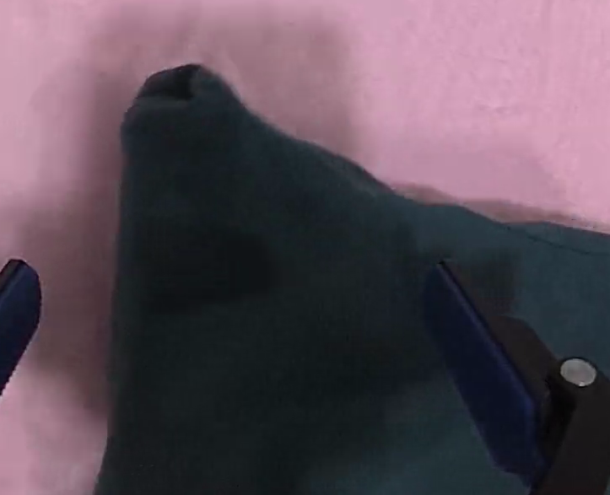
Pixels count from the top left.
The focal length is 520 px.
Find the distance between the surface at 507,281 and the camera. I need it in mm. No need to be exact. 157 mm
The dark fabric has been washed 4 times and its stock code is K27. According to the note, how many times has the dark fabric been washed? The dark fabric has been washed 4 times.
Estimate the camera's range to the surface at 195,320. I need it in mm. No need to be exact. 134 mm
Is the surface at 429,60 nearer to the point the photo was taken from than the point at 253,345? no
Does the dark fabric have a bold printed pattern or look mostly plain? It looks mostly plain, with shadows falling across it.
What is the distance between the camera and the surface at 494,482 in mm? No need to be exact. 153 mm
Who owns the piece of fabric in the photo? Can't tell from the photo.
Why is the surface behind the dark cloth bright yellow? It's pink, not yellow.
